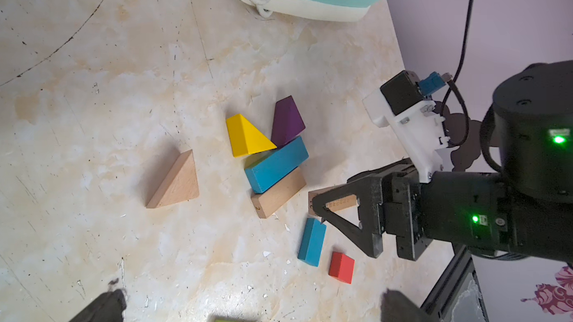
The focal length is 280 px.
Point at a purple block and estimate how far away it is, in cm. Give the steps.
Pixel: (289, 124)
Edge pixels: (275, 104), (291, 140)
Size in the image = sqrt((291 - 275)^2 + (140 - 104)^2) = 39 px
True size ≈ 4.8 cm
Distance from the camera = focal length * true size / size in the image = 280 * 4.8 / 39 = 34.5 cm
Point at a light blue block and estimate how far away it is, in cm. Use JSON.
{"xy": [267, 170], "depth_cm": 31.0}
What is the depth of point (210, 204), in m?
0.282
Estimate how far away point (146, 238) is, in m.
0.242
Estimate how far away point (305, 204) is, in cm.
36.0
